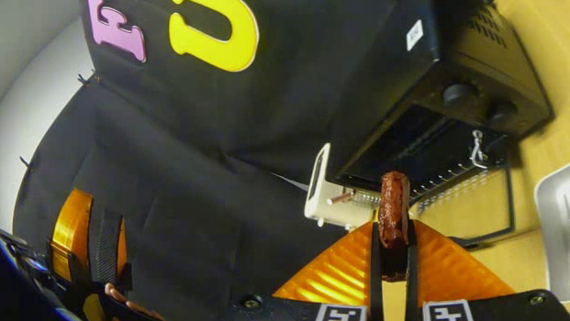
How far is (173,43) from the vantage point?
2.489 ft

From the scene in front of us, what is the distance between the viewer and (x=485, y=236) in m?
0.289

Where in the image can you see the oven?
(326, 192)

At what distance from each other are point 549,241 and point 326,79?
1.987ft

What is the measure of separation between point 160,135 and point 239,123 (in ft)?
1.259

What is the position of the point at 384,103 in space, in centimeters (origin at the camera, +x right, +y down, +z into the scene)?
(11.4, -7.5, 32.1)

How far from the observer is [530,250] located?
0.243 metres

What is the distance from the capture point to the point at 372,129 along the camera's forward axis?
34.9 cm

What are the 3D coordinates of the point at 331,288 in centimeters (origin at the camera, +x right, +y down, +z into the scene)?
(1.2, 5.0, 9.2)

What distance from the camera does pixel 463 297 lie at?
7.2 centimetres

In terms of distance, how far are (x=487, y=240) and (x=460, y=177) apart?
11.9cm

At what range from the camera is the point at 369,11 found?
0.474m

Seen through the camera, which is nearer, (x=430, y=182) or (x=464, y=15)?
(x=464, y=15)

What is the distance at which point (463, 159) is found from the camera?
34.9cm

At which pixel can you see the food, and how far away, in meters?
(394, 211), 0.112 meters

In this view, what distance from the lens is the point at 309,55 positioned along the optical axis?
62.9cm

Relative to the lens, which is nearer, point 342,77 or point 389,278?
point 389,278

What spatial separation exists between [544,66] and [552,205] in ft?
0.729

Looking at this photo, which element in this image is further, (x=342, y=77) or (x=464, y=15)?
(x=342, y=77)
